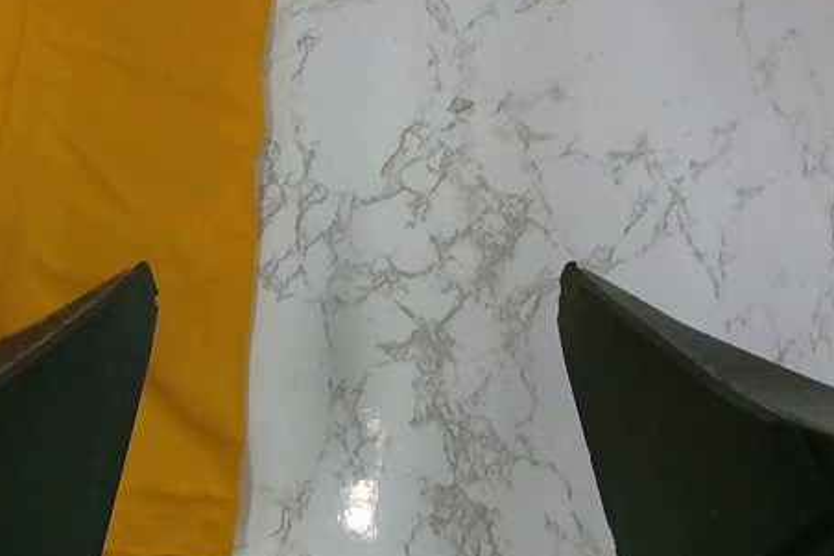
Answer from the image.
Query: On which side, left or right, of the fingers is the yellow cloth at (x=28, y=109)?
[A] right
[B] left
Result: [B]
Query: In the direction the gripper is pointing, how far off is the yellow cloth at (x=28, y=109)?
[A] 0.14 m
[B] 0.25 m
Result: [A]
